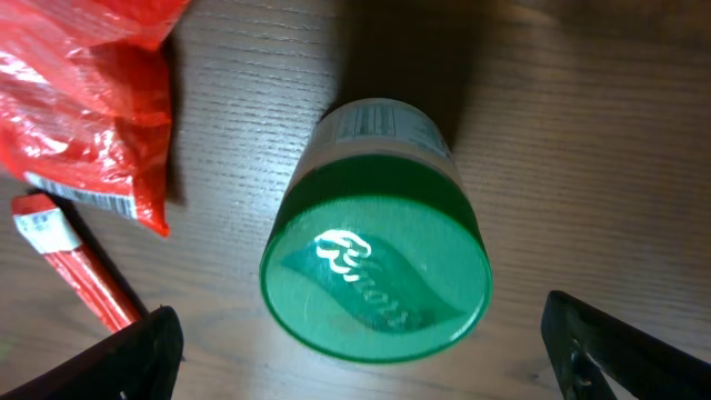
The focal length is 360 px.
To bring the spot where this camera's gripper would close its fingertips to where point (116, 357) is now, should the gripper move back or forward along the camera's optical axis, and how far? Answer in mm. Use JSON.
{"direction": "back", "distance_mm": 24}

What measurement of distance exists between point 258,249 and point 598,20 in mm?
190

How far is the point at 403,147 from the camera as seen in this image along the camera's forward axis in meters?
0.112

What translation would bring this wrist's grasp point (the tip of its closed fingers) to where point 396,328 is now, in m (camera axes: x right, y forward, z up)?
(0.013, 0.014, -0.004)

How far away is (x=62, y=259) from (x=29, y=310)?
0.084 m

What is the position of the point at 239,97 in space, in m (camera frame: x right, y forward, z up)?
(-0.050, 0.160, 0.045)

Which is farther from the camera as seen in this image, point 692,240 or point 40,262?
point 40,262

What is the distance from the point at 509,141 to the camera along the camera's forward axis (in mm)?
162

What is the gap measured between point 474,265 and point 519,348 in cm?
17.7

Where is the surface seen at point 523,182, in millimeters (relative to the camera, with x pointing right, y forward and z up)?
(82, 172, 8)

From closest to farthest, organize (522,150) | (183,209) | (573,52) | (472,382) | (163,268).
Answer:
(573,52) < (522,150) < (183,209) < (163,268) < (472,382)

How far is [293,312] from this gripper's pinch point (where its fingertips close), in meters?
0.022

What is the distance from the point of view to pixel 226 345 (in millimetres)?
255

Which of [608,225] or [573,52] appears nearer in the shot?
[573,52]

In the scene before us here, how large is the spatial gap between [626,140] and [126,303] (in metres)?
0.291

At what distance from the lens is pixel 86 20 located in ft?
0.364

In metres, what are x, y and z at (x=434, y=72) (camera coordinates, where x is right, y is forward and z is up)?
(0.034, 0.149, 0.052)

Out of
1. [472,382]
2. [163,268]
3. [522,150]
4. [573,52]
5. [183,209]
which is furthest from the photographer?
[472,382]

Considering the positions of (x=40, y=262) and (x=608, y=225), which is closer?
(x=608, y=225)

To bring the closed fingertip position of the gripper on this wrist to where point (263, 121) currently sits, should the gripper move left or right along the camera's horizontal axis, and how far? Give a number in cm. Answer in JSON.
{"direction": "left", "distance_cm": 4.0}

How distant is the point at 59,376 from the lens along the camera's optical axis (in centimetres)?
6.2

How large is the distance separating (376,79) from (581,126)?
9.2 cm

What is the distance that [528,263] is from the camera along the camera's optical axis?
198mm

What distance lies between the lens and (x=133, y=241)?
0.210 metres

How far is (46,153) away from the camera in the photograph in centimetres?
14.3

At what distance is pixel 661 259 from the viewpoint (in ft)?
0.623

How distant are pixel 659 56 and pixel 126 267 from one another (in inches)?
11.41
